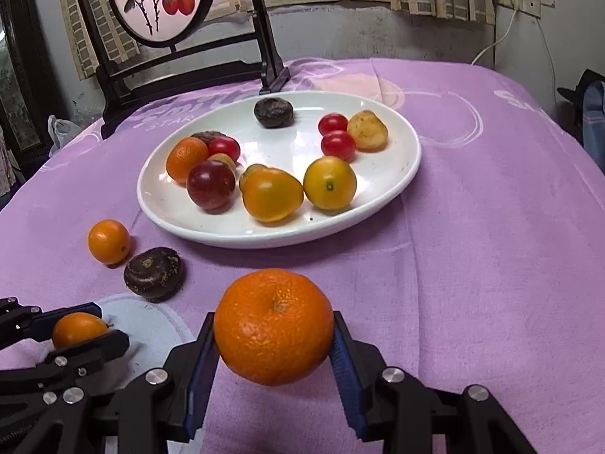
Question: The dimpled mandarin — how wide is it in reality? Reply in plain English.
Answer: About 4.4 centimeters.

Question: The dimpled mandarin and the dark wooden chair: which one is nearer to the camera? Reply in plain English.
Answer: That would be the dimpled mandarin.

